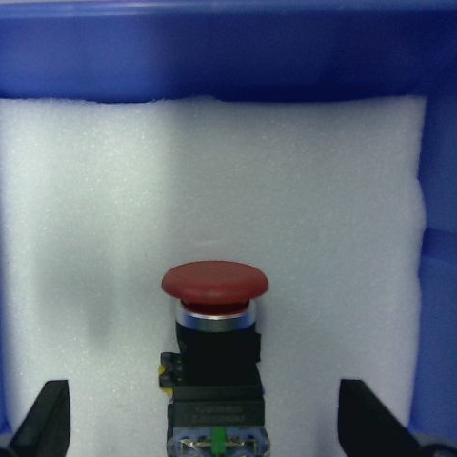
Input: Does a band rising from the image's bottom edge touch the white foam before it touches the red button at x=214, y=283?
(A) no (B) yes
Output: (A) no
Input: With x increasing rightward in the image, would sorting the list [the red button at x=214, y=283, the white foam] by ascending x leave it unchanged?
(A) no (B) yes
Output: (A) no
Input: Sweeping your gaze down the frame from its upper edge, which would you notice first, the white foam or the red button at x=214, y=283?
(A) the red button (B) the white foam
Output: (B) the white foam
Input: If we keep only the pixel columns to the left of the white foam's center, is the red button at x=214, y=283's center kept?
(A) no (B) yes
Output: (A) no
